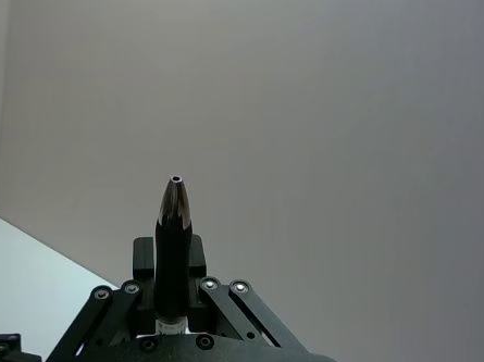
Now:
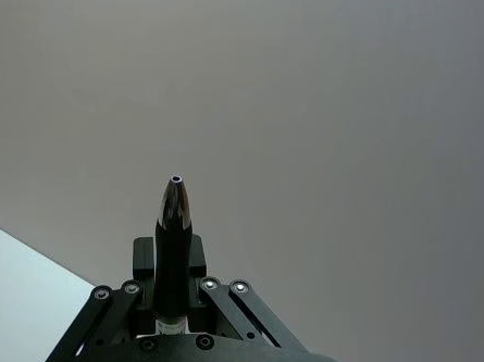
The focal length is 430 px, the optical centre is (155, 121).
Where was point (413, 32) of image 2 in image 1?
[451, 51]
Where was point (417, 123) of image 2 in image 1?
[460, 139]
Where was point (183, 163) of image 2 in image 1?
[228, 183]
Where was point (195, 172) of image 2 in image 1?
[241, 191]
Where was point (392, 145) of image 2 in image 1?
[436, 161]
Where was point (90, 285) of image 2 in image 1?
hidden
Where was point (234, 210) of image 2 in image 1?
[281, 228]
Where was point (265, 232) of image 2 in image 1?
[313, 248]
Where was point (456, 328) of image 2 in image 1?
out of view
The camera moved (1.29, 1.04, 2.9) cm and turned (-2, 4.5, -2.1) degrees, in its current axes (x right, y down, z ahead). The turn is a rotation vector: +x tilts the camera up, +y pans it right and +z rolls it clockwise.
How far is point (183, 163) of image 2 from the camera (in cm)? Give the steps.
Match in image 1: (228, 183)
Lens distortion: small
Without the rotation = (228, 183) rotated by (2, -4.5, 2.1) degrees = (191, 169)
Disparity in x = 191 - 183 = 8 px, too small to triangulate
Depth by eye ≈ 51.0 cm
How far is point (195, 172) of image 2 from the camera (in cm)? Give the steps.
Match in image 1: (241, 191)
Lens distortion: small
Without the rotation = (241, 191) rotated by (2, -4.5, 2.1) degrees = (204, 177)
Disparity in x = 204 - 195 = 9 px, too small to triangulate
Depth by eye ≈ 50.0 cm
